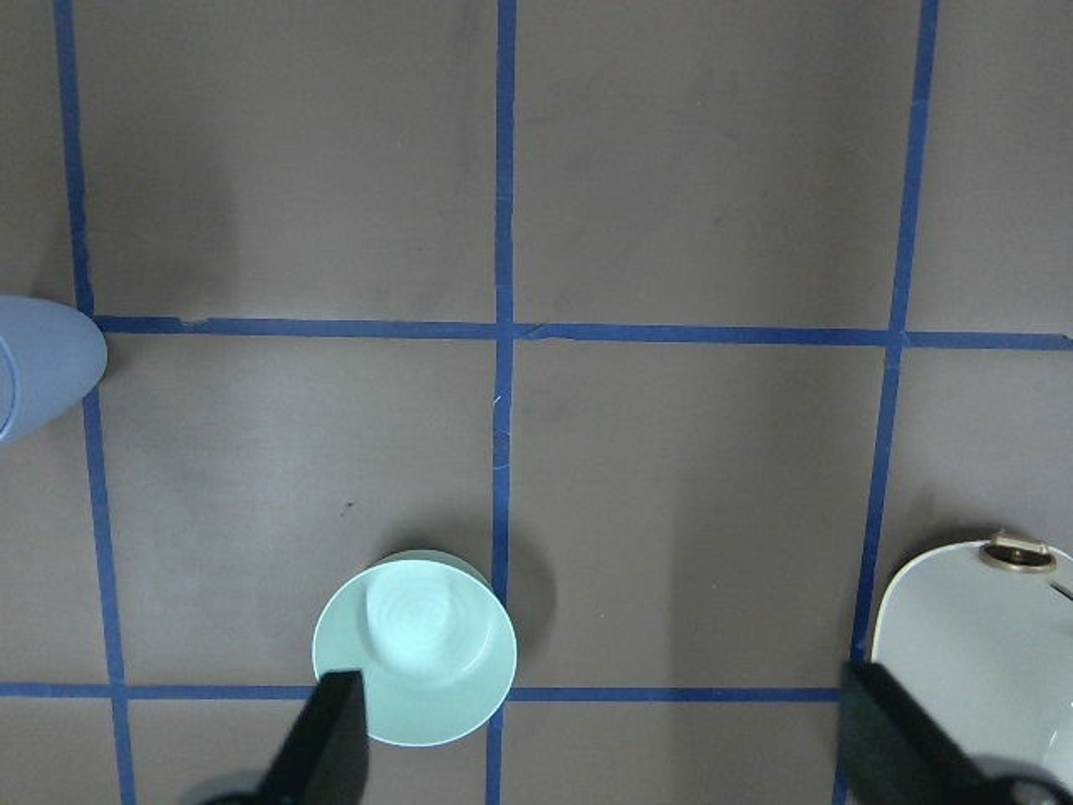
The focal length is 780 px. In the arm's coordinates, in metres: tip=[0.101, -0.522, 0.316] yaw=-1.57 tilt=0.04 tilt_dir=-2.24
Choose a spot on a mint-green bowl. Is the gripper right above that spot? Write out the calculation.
Mint-green bowl: pixel (419, 621)
Going straight down, the gripper lands at: (545, 428)
Error right in the picture ≈ -0.082 m
Error up in the picture ≈ -0.124 m
Picture right, in the arm's axes = (cos(yaw), sin(yaw)) = (cos(-1.57), sin(-1.57)) = (0.001, -1.000)
Picture up, in the arm's axes = (-sin(yaw), cos(yaw)) = (1.000, 0.001)
Move = error right · picture right + error up · picture up = -0.082 · (0.001, -1.000) + (-0.124) · (1.000, 0.001) = (-0.124, 0.082) m
New position = tip + move = (0.101, -0.522) + (-0.124, 0.082) = (-0.023, -0.440) m
Length of the move = √((-0.124)² + 0.082²) = 0.149 m
Lined up (within 0.02 m)? 0.149 ≥ 0.02, so no
